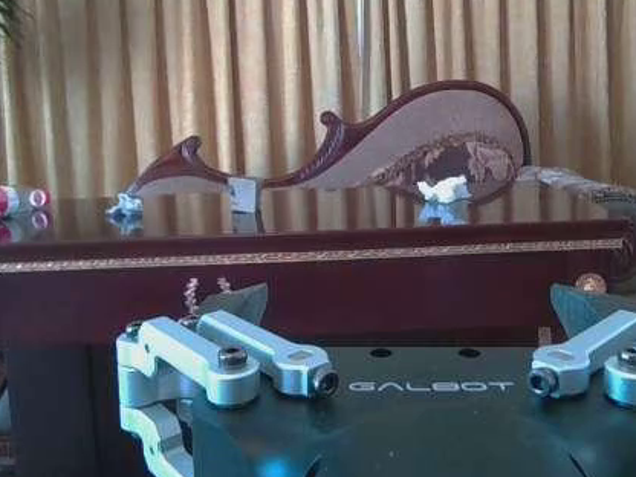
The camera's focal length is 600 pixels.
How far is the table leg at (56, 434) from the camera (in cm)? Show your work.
Actual size ≈ 17.6 cm
Edges: (12, 438), (94, 431)
Size in pixels = √((94 - 12)² + (438 - 431)²) = 82 px
Distance = focal length · actual size / size in pixels = 600 · 17.6 / 82 = 128.8 cm
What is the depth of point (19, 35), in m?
2.849
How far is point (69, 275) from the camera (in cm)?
82.6
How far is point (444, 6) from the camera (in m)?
2.947
